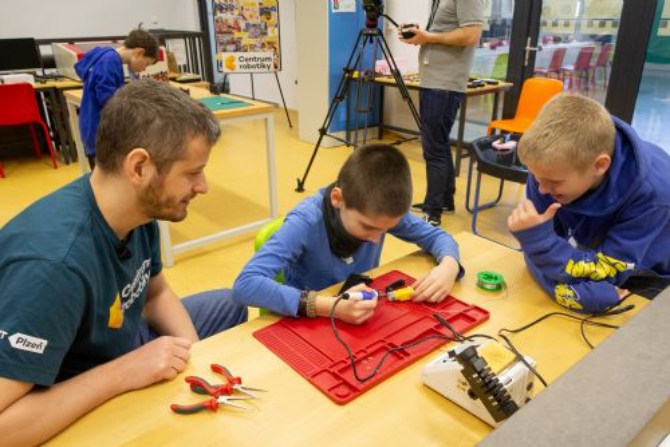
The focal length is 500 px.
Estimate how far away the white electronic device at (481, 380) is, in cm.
82.8
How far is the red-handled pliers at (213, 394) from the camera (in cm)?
85.1
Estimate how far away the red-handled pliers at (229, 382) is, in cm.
87.2
